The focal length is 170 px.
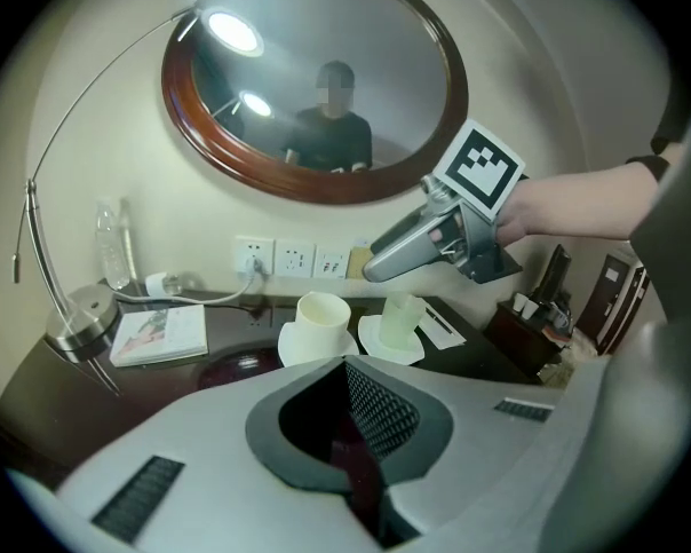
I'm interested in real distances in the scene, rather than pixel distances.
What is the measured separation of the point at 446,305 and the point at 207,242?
0.747 m

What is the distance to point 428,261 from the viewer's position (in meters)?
0.156

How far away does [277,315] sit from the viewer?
36.9 cm

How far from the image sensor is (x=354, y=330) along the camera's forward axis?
37.7 cm

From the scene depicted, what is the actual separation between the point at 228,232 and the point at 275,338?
0.829 ft

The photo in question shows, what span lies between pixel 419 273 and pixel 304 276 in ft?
1.227

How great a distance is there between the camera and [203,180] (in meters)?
0.271

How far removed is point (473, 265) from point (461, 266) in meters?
0.012

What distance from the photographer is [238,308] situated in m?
0.352

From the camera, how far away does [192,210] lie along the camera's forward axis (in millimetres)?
289

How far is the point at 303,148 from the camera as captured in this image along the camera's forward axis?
299 mm

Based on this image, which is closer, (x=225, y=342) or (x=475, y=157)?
(x=475, y=157)

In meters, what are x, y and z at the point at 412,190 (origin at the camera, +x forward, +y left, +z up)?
(0.423, -0.183, 0.233)

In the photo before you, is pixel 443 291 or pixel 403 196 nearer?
pixel 403 196

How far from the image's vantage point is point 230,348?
0.842ft

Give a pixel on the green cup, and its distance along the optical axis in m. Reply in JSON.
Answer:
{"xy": [402, 318], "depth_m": 0.293}

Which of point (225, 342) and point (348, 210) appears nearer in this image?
point (225, 342)

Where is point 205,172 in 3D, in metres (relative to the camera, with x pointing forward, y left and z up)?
(0.266, 0.294, 0.216)
